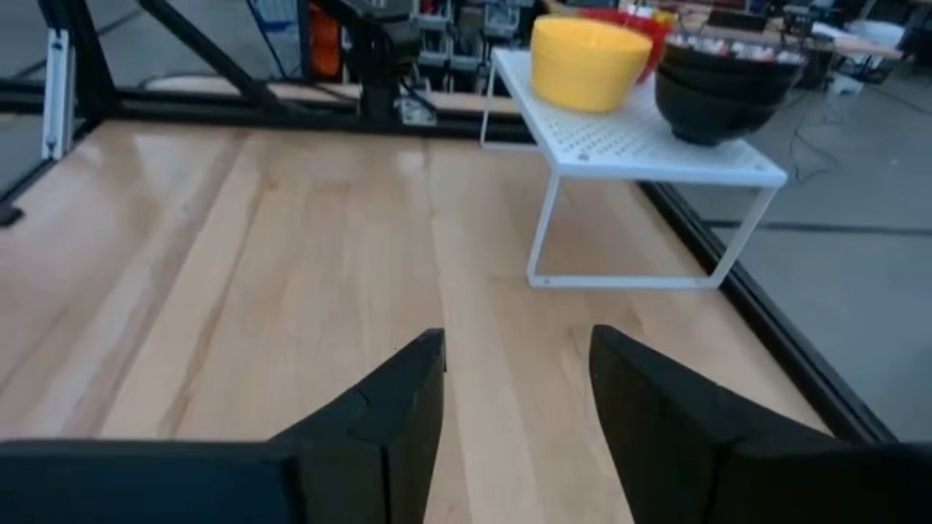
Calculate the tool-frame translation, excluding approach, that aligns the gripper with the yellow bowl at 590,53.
3.9 inches to the right and 3.3 inches up

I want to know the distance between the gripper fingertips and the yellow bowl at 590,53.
about 15.4 inches

